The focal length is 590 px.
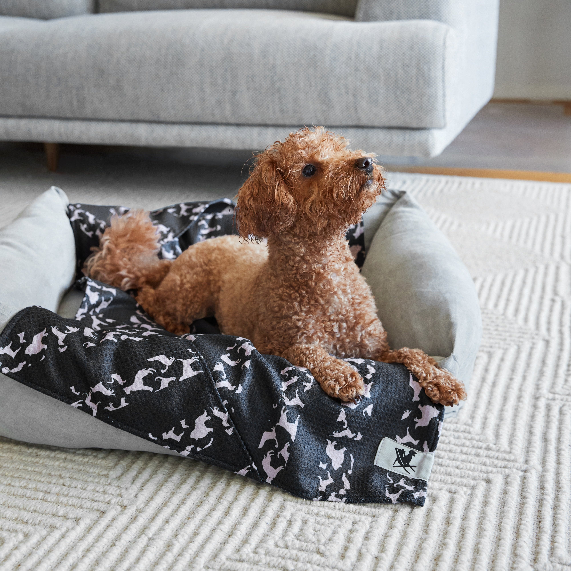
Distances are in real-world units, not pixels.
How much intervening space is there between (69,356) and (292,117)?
4.38 ft

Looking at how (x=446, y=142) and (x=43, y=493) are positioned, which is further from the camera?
(x=446, y=142)

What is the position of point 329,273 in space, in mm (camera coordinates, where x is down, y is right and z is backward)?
(-22, 80, -1075)

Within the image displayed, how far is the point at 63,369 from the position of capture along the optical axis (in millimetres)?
1006

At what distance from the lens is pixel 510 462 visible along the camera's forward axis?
3.33 ft

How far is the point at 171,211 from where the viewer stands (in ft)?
5.58

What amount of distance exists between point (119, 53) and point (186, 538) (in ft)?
5.95

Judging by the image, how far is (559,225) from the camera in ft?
6.59

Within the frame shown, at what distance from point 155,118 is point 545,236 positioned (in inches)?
56.4

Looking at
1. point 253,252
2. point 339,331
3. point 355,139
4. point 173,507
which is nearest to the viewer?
point 173,507

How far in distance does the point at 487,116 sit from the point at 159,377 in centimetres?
317

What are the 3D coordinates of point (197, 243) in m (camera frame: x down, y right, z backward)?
(-0.10, -0.22, -1.47)

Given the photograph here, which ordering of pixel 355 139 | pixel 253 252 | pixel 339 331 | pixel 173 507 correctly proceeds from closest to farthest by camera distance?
pixel 173 507 → pixel 339 331 → pixel 253 252 → pixel 355 139

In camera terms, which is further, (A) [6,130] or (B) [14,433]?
(A) [6,130]

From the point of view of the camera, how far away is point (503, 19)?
3531 millimetres

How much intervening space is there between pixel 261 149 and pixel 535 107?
2.21m

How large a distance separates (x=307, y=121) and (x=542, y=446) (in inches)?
54.4

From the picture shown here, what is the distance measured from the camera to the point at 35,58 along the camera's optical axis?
2227 millimetres

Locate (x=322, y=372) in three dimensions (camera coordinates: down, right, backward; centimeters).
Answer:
(15, 6, -99)

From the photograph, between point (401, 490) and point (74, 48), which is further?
point (74, 48)

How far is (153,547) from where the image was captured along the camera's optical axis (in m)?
0.87

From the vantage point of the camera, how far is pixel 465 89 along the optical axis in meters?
2.24

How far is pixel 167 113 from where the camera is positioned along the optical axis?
218 centimetres
